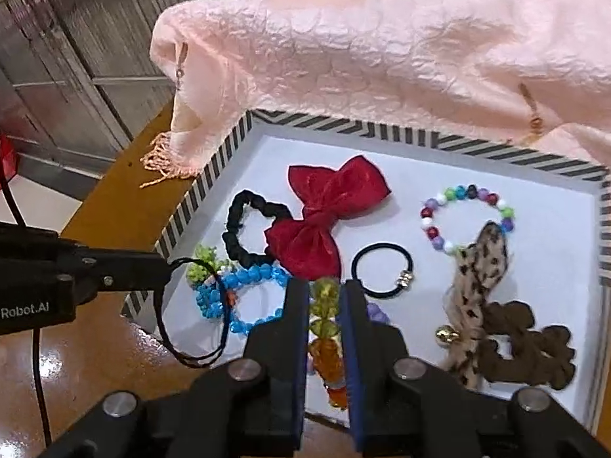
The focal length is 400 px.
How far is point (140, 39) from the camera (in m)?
0.934
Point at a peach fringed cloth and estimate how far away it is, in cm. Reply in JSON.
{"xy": [450, 9], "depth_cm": 31.3}
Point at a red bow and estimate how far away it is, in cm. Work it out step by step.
Location: (304, 246)
Edge pixels: (287, 269), (352, 158)
Span in pixels = √((352 − 287)² + (269 − 158)²) = 129 px
Actual span ≈ 10.1 cm
Depth = focal length × actual span / span in pixels = 400 × 10.1 / 129 = 31.3 cm
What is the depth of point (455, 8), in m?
0.313
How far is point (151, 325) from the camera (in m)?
0.291
